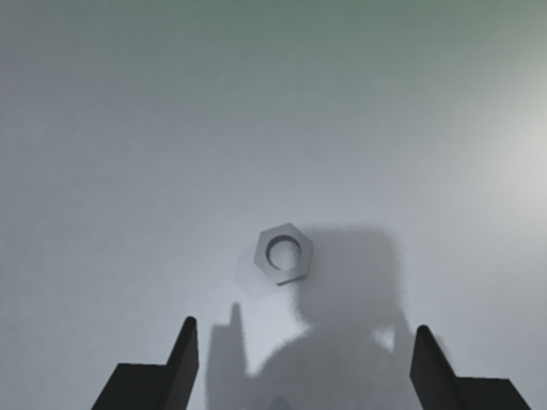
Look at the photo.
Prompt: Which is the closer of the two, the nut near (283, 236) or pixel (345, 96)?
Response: That's the nut near (283, 236).

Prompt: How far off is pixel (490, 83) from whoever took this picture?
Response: 20.8 cm, roughly.

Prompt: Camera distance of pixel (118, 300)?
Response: Somewhere near 19.4 cm.

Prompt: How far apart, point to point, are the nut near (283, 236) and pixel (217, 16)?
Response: approx 15.1 cm

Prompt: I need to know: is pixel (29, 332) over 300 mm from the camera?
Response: no

